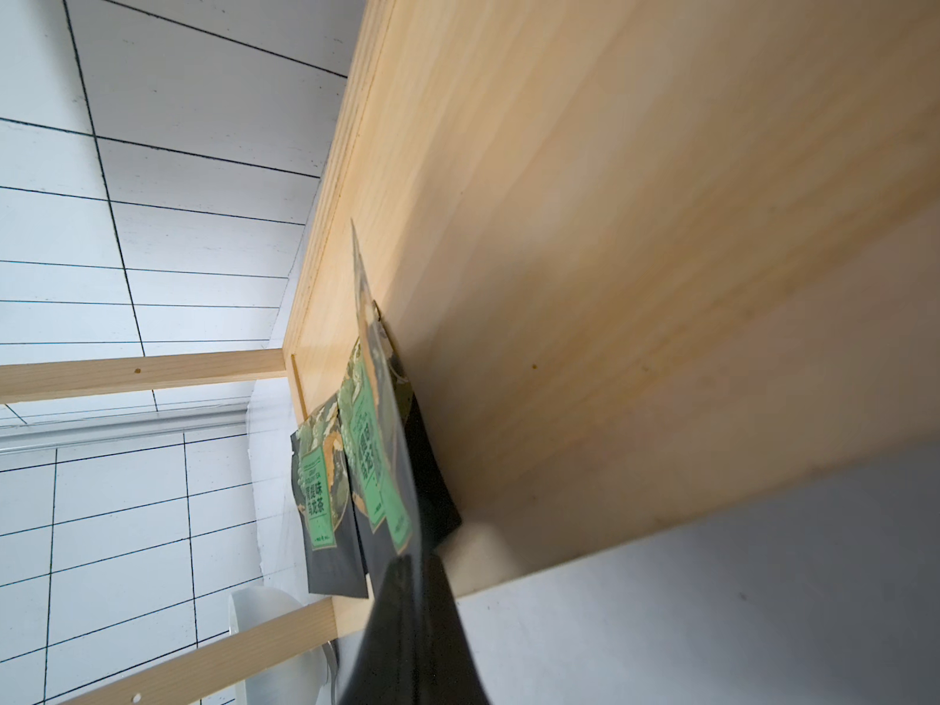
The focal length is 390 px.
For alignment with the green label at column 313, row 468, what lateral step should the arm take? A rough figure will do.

About 6 centimetres left.

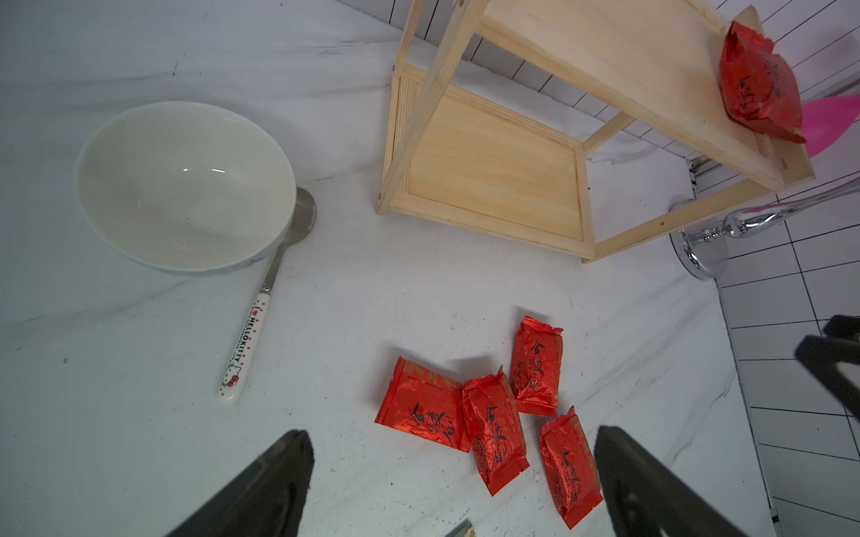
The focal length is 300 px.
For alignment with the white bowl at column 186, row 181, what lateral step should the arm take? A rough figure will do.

About 21 centimetres left.

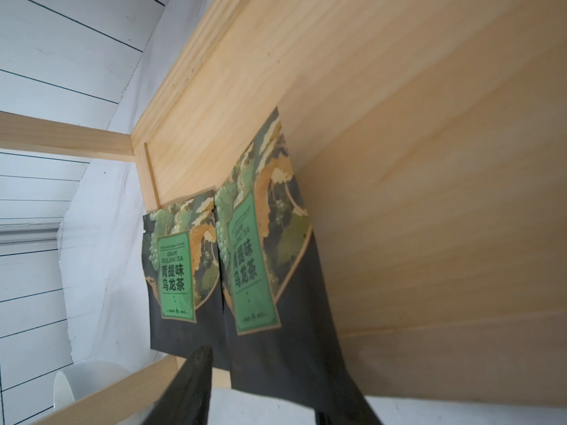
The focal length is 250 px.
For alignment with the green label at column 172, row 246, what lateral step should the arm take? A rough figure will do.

About 6 centimetres left.

